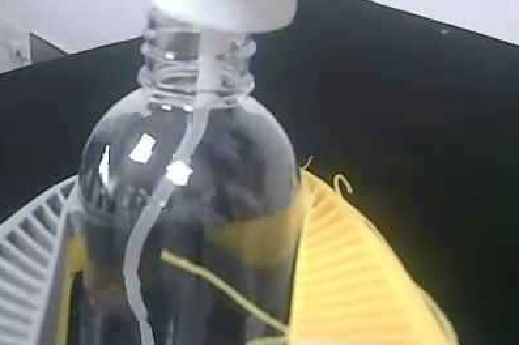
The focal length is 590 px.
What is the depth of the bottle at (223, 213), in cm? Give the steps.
Actual span ≈ 4.0 cm
Endpoints: (83, 213), (301, 213)
Span in the image = 301 − 83 = 218 px
Distance from the camera = focal length × actual span / span in the image = 590 × 4.0 / 218 = 10.8 cm
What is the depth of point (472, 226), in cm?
37.4
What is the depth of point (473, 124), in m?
0.497
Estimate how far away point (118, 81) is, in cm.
55.7
